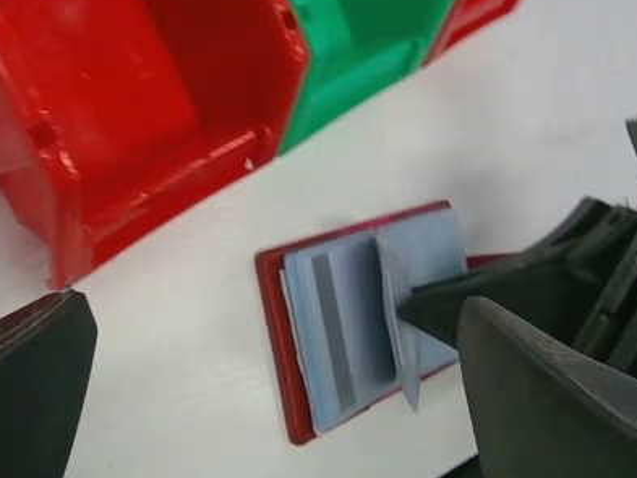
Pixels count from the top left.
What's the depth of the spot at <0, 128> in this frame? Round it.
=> 21 centimeters.
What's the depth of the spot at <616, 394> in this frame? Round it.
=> 9 centimeters.
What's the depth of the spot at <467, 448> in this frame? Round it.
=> 47 centimeters.
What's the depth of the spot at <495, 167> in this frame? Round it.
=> 50 centimeters.
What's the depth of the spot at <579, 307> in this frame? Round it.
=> 34 centimeters.
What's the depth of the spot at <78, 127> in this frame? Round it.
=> 29 centimeters.
